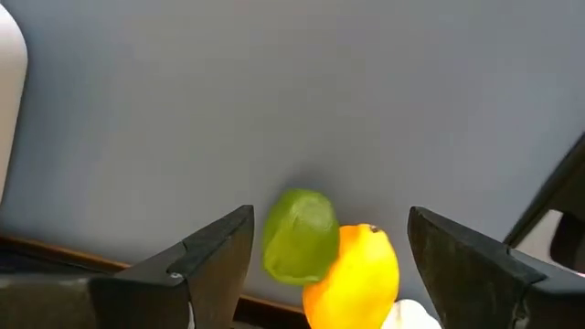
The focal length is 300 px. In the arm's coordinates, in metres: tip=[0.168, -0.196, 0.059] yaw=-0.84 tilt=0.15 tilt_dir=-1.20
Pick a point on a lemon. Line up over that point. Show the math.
Lemon: pixel (355, 276)
Going straight down, the gripper lands at: (294, 150)
Gap right in the picture ~ 0.028 m
Gap up in the picture ~ -0.064 m
Picture right, in the arm's axes = (cos(yaw), sin(yaw)) = (cos(-0.84), sin(-0.84)) = (0.667, -0.745)
Picture up, in the arm's axes = (-sin(yaw), cos(yaw)) = (0.745, 0.667)
Move = gap right * picture right + gap up * picture up = 0.028 * (0.667, -0.745) + (-0.064) * (0.745, 0.667) = (-0.029, -0.064) m
Goal = tip + move = (0.168, -0.196) + (-0.029, -0.064) = (0.139, -0.260) m
Length of the move = sqrt((-0.029)**2 + (-0.064)**2) = 0.070 m
Lined up before moving (within 0.02 m)? 0.070 >= 0.02, so no
